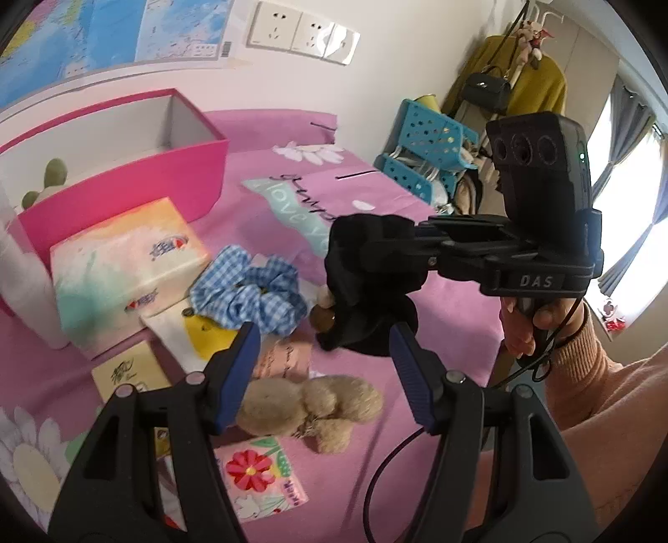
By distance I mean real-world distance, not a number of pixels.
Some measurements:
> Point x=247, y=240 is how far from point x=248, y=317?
Estimated: 0.12 m.
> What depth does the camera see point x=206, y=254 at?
0.17 m or so.
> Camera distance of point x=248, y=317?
I'd estimate 0.16 m.
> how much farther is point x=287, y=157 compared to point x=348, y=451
My estimate is 0.26 m.
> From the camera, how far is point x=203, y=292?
Looks like 0.17 m.
